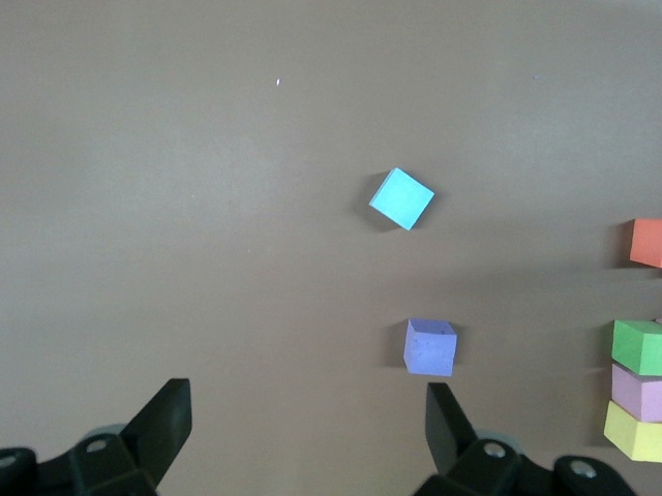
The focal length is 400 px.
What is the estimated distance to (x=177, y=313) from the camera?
2.031 ft

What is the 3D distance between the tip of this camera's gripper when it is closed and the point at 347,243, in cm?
43.9

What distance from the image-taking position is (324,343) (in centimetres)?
61.8

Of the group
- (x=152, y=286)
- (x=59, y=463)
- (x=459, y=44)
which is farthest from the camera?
(x=152, y=286)

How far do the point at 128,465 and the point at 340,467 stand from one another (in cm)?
62.7

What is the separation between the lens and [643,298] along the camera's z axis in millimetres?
593

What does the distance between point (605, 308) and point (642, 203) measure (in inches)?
6.38

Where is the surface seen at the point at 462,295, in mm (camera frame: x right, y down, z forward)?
(193, 64, 601)

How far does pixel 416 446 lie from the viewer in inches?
25.09

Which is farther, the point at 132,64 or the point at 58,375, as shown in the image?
the point at 58,375

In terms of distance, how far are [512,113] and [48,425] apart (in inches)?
34.33

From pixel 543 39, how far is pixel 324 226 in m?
0.399

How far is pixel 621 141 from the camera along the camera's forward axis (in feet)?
1.845

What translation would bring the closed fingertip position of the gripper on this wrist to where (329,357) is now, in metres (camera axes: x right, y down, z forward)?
(0.003, 0.100, 0.457)

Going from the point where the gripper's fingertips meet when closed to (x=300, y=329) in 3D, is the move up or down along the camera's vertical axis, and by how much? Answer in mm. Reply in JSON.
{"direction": "down", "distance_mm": 55}

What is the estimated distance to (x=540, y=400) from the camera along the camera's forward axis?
2.035 feet

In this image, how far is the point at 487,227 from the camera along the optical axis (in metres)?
0.585

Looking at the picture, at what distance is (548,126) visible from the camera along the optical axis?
1.846 ft

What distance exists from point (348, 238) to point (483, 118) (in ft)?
0.841

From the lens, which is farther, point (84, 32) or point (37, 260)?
point (37, 260)

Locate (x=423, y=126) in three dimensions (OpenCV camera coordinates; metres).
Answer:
(0.127, -0.179, 0.568)

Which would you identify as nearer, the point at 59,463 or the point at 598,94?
the point at 59,463

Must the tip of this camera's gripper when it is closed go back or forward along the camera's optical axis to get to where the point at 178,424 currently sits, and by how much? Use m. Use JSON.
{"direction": "back", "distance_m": 0.025}

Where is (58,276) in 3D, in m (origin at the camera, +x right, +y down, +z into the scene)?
(-0.428, 0.037, 0.617)

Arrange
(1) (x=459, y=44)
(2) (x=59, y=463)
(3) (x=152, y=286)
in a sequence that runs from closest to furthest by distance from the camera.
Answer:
(2) (x=59, y=463) < (1) (x=459, y=44) < (3) (x=152, y=286)

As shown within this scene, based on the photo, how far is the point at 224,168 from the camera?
1.921ft

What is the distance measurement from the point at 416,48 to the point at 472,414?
1.820 ft
